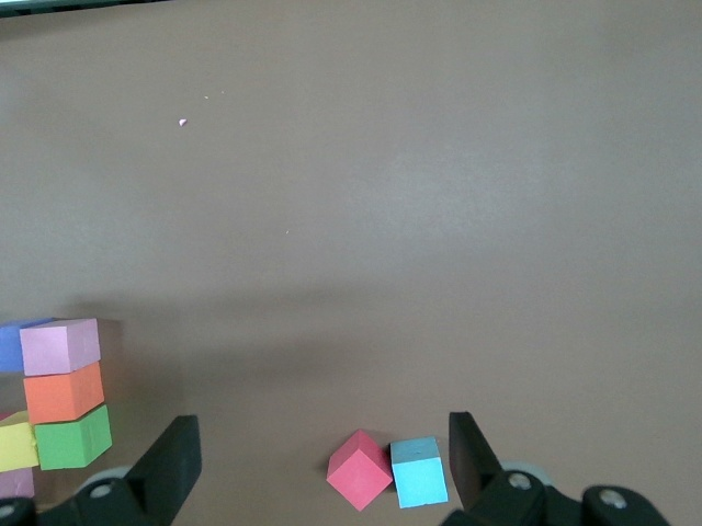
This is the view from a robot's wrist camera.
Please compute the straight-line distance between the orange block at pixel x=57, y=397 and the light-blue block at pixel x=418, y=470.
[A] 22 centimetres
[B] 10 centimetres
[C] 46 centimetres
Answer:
C
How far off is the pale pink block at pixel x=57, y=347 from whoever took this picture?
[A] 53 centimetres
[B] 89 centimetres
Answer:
A
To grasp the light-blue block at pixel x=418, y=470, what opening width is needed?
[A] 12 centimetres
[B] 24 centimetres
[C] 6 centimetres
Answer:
C
